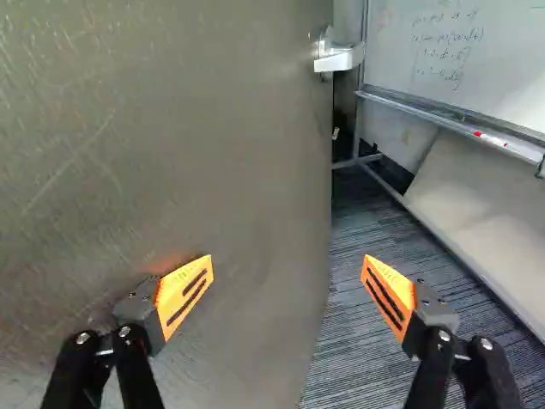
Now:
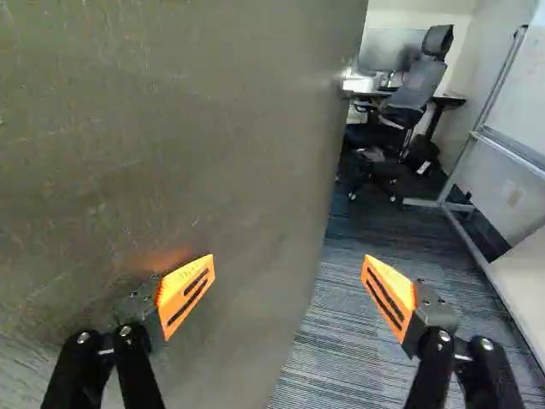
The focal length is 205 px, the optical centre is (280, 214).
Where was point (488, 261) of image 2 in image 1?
[402, 194]
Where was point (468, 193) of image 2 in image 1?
[374, 144]
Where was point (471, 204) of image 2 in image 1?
[379, 152]
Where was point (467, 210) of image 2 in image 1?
[377, 159]
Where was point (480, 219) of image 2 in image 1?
[388, 162]
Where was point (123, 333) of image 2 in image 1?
on the gripper
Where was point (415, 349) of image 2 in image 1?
on the gripper
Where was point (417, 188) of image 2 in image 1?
[336, 153]
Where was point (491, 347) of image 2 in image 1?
on the gripper
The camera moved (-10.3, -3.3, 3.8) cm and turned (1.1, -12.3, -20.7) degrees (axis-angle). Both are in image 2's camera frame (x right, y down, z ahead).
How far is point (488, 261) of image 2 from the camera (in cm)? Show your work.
Same point in image 1: (402, 194)
Lens distortion: too large to triangulate
Estimated depth ≈ 128.8 cm
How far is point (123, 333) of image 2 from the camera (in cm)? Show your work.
Same point in image 1: it moves with the camera, so can't triangulate
Estimated depth ≈ 10.1 cm
